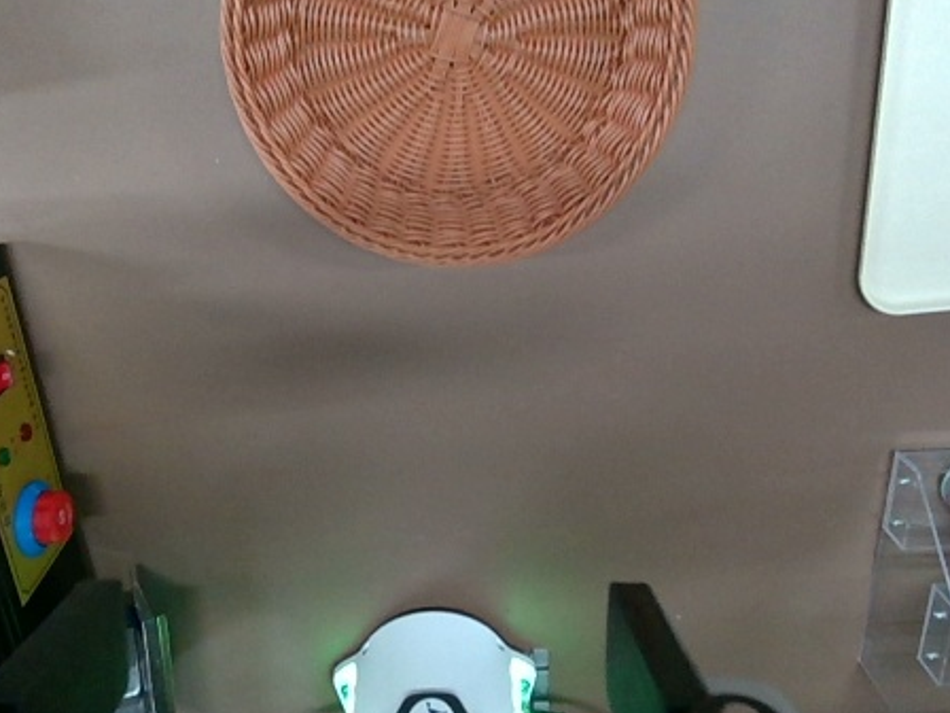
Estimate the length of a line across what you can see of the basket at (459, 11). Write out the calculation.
Actual span ~ 28.8 cm
Edge pixels: (223, 38), (692, 38)
Span in pixels = 692 - 223 = 469 px
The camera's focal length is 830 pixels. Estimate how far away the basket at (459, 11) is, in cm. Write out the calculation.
Distance = focal length * actual span / span in pixels = 830 * 28.8 / 469 = 51.0 cm
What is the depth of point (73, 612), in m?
0.132
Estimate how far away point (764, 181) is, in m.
0.596
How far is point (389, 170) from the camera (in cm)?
58.1
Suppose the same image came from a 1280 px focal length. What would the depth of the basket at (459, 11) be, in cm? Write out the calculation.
Distance = focal length * actual span / span in pixels = 1280 * 28.8 / 469 = 78.6 cm
